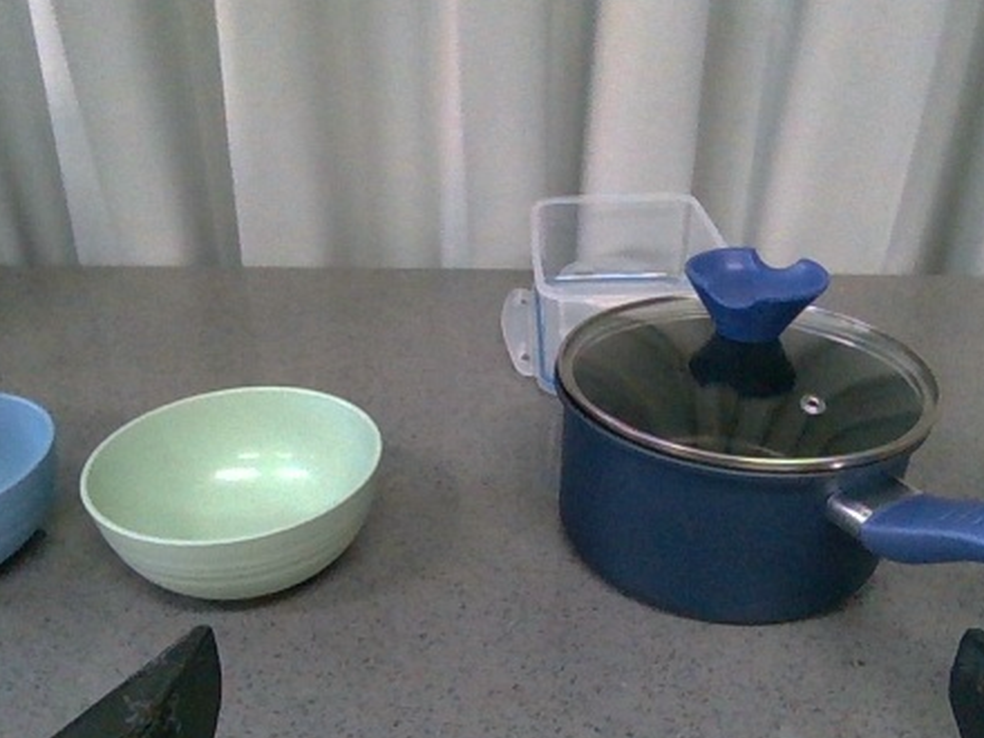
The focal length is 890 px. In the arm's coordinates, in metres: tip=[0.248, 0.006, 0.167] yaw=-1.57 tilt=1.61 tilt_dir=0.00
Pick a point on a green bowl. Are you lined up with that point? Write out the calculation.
Green bowl: pixel (231, 490)
Spot straight below the gripper: below the picture
Error right in the picture ≈ -0.149 m
Error up in the picture ≈ 0.321 m
Picture right, in the arm's axes = (cos(yaw), sin(yaw)) = (cos(-1.57), sin(-1.57)) = (0.001, -1.000)
Picture up, in the arm's axes = (-sin(yaw), cos(yaw)) = (1.000, 0.001)
Move = error right · picture right + error up · picture up = -0.149 · (0.001, -1.000) + 0.321 · (1.000, 0.001) = (0.321, 0.149) m
New position = tip + move = (0.248, 0.006) + (0.321, 0.149) = (0.569, 0.155) m
Distance to move = √(0.321² + 0.149²) = 0.354 m
Lined up (within 0.02 m)? 0.354 ≥ 0.02, so no
